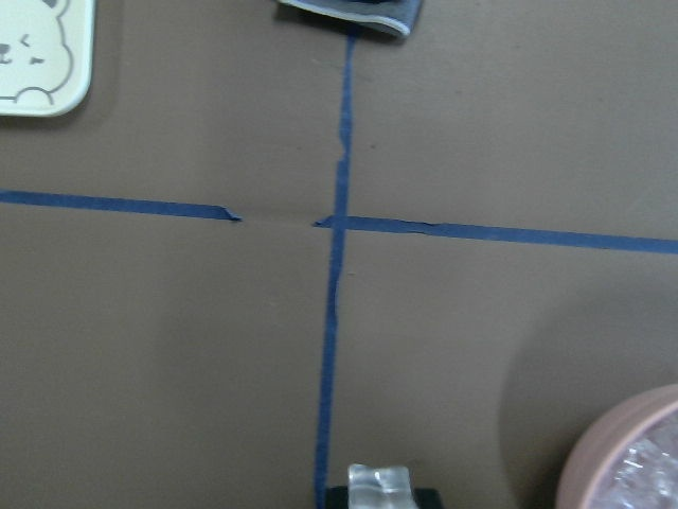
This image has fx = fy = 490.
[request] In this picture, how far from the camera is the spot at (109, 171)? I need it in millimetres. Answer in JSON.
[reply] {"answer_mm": 372}
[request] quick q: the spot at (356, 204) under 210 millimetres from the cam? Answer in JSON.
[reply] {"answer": false}
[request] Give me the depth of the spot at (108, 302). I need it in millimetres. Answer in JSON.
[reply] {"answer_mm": 371}
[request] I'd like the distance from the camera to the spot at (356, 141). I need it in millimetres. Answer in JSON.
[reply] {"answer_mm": 364}
